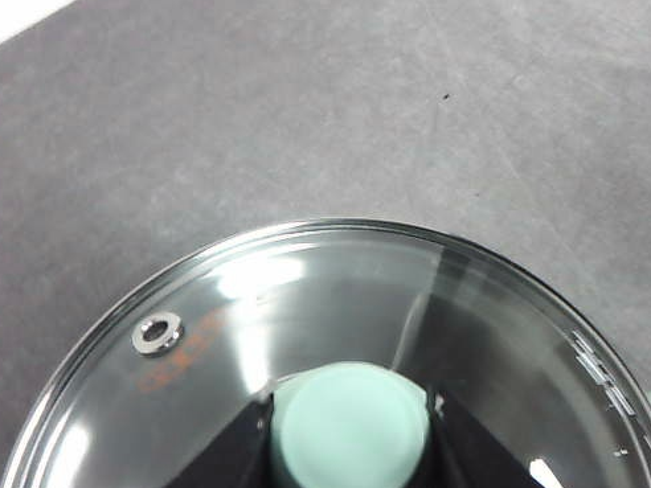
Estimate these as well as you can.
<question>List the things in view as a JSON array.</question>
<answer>["glass lid", "pale green knob", "metal rim", "metal-ringed vent hole", "dark gripper fingers", "grey surface"]</answer>
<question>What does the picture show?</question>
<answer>A clear glass lid with a metal rim and a pale green knob sits on a grey surface, with dark gripper fingers around the knob.</answer>
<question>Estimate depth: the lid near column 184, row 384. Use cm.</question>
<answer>Its depth is about 15.9 cm.</answer>
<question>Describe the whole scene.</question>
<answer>A round, transparent lid with a shiny metal rim fills the lower part of the view, against a mottled grey surface. Dark gripper fingers are on either side of its pale green knob. The glass has a small metal-ringed vent hole on the left and bright reflections, and a white area shows in the top left corner.</answer>
